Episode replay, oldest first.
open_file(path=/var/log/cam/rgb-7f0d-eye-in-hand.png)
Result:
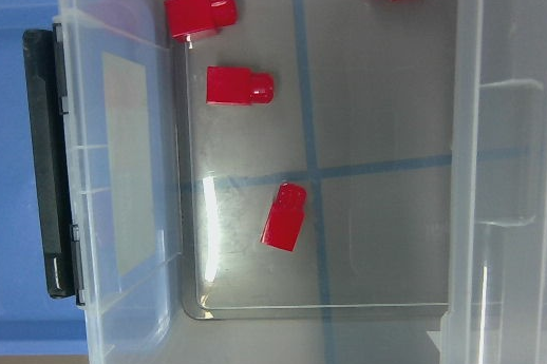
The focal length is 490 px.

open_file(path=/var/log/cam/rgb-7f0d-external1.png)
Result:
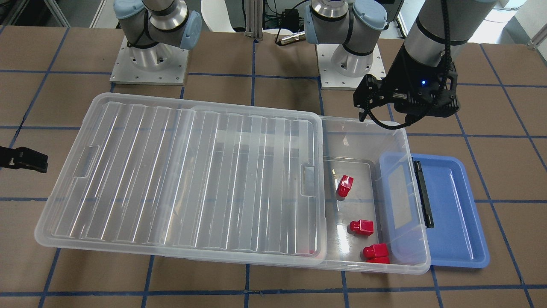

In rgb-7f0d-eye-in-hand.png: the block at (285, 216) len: 0.060 m
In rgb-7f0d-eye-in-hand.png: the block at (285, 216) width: 0.032 m
